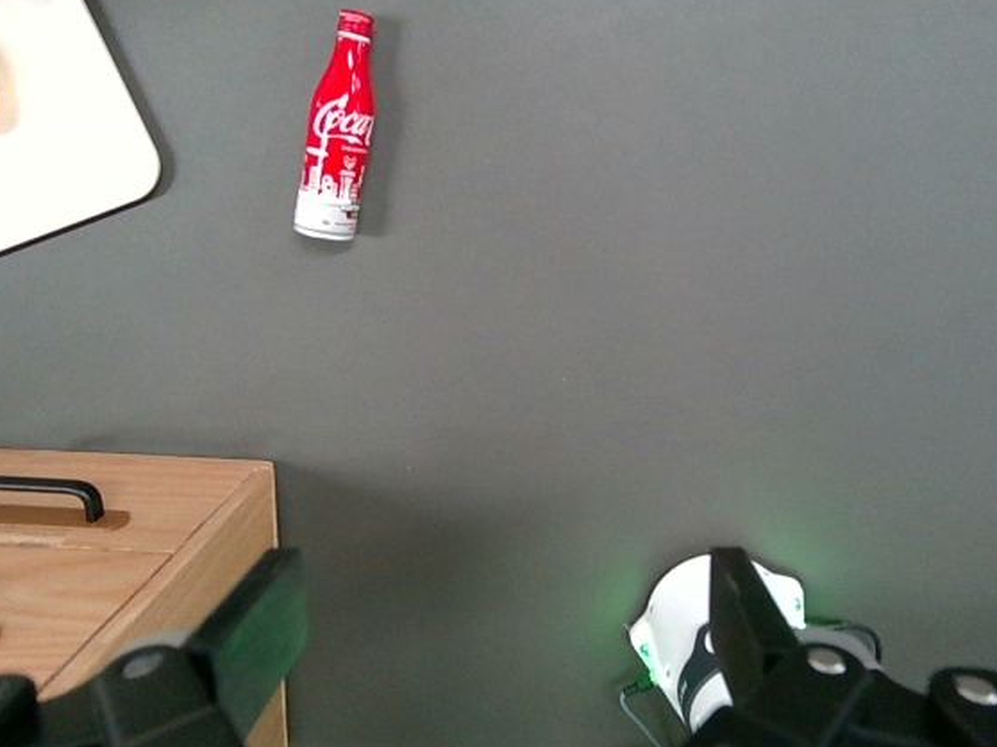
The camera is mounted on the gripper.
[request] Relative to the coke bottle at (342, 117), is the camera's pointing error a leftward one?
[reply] no
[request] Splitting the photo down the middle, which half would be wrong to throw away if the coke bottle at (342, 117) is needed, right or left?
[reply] left
